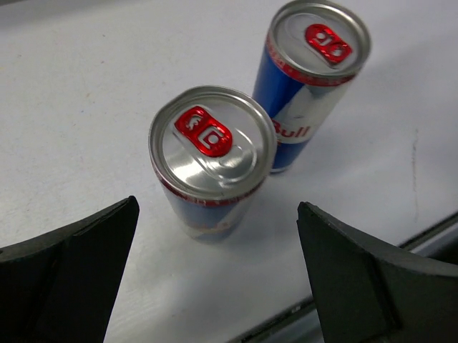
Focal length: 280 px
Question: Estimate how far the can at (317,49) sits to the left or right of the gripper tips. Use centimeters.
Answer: 5 cm right

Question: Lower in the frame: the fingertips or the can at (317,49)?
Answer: the fingertips

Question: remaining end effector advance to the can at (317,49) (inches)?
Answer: about 2 in

